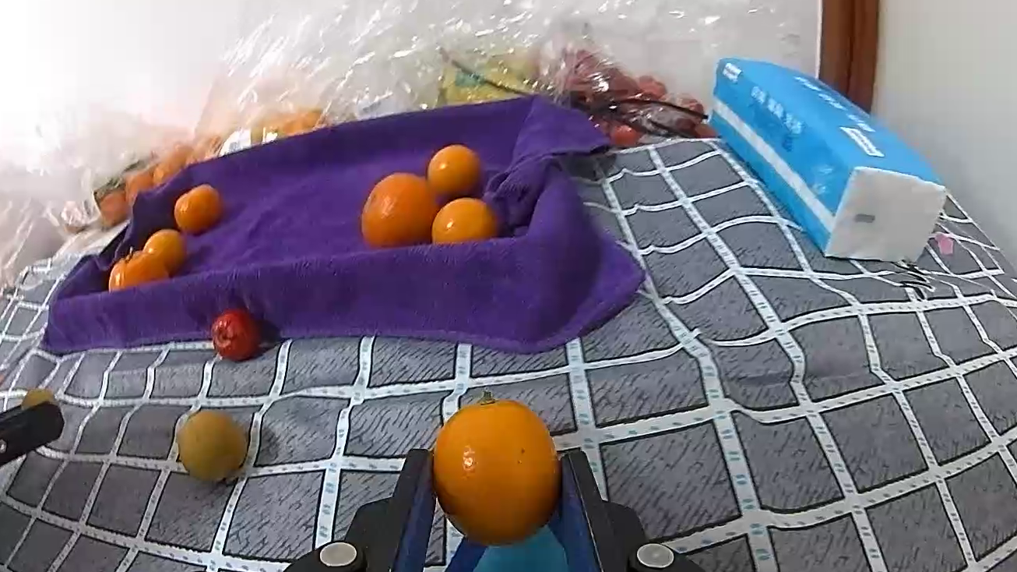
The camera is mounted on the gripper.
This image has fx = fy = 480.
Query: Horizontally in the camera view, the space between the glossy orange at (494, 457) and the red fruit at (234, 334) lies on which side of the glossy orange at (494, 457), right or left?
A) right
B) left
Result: B
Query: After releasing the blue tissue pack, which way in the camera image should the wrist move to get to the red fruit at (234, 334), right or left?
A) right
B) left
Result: B
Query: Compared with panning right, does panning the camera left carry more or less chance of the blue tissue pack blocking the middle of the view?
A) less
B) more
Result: A
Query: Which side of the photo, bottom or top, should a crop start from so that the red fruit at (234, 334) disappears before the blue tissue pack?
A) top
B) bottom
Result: B
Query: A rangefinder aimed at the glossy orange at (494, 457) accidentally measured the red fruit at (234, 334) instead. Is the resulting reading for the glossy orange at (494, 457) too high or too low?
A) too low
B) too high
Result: B
